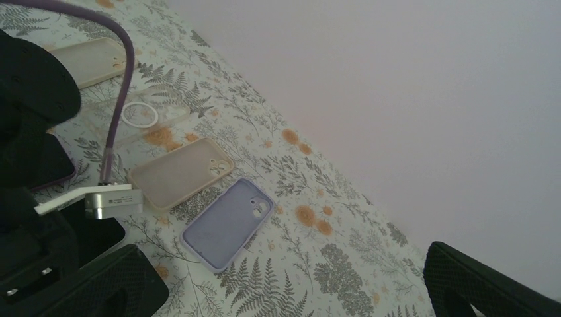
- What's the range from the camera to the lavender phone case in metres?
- The distance from the camera to the lavender phone case comes out to 0.399 m.
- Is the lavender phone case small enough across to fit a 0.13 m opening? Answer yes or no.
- Yes.
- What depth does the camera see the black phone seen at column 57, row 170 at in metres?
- The distance from the camera to the black phone seen at column 57, row 170 comes out to 0.341 m.
